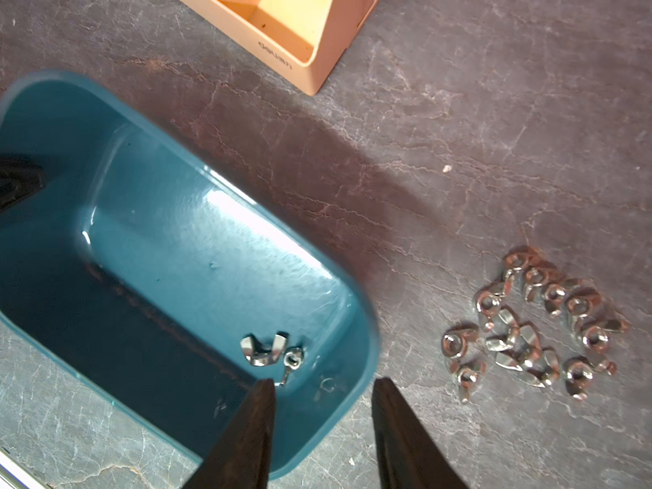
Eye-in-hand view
Query: What distance separates the spot at (204,213) from the camera?
a. 12 centimeters
b. 23 centimeters
Result: b
Query: Give me the range from the camera to the spot at (610,212).
a. 23 centimeters
b. 13 centimeters
c. 7 centimeters
d. 4 centimeters
Result: a
Query: What's the z-distance of the spot at (454,243) from the camera?
a. 38 centimeters
b. 24 centimeters
Result: b
Query: If I'm looking through this camera, how far away is the spot at (320,159)?
a. 24 centimeters
b. 15 centimeters
Result: a
Query: I'd like the distance from the camera to the spot at (127,246).
a. 23 centimeters
b. 6 centimeters
c. 12 centimeters
d. 47 centimeters
Result: a
